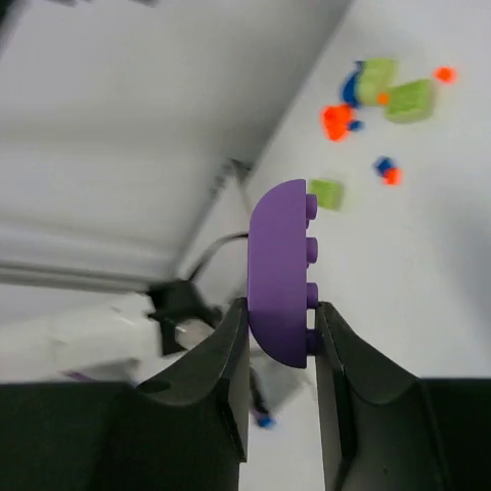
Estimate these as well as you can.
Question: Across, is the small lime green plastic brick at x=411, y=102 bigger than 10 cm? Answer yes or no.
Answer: No.

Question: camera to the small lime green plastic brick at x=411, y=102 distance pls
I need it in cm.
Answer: 38.8 cm.

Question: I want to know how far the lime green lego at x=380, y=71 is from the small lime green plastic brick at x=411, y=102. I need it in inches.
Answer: 2.6 in.

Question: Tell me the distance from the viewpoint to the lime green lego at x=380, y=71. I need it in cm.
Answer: 42.7 cm.

